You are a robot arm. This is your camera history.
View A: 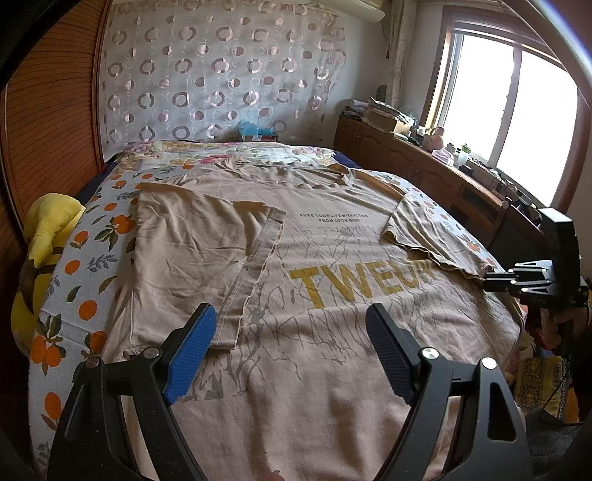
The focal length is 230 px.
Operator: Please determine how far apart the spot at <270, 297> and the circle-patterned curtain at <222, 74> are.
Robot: approximately 6.5 feet
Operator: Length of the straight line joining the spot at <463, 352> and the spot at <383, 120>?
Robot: approximately 6.2 feet
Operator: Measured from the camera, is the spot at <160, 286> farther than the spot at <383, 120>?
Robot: no
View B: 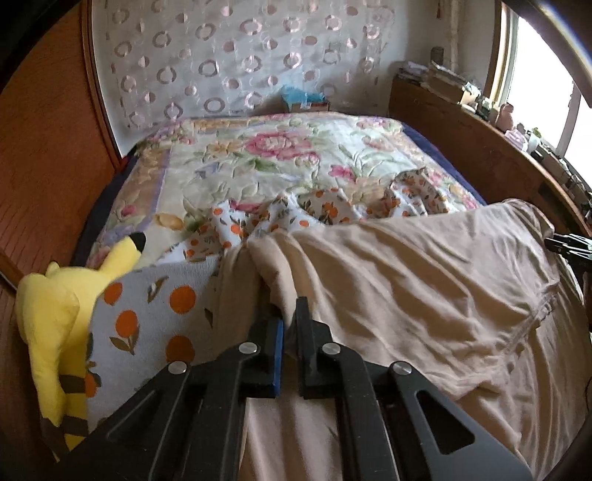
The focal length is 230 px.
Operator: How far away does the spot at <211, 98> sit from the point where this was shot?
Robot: approximately 4.4 feet
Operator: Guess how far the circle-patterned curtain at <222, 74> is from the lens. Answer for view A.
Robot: approximately 4.6 feet
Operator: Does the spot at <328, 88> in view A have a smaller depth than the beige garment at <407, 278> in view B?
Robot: no
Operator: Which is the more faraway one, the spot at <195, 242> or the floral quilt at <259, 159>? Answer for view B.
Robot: the floral quilt at <259, 159>
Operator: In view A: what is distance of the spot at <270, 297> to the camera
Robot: approximately 0.6 feet
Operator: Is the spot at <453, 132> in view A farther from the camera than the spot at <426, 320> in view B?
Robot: yes
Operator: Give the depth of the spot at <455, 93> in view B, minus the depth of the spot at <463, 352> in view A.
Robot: 2.7 feet
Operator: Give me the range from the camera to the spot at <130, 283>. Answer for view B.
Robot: approximately 0.5 feet
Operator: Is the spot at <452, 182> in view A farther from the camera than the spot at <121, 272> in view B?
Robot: yes
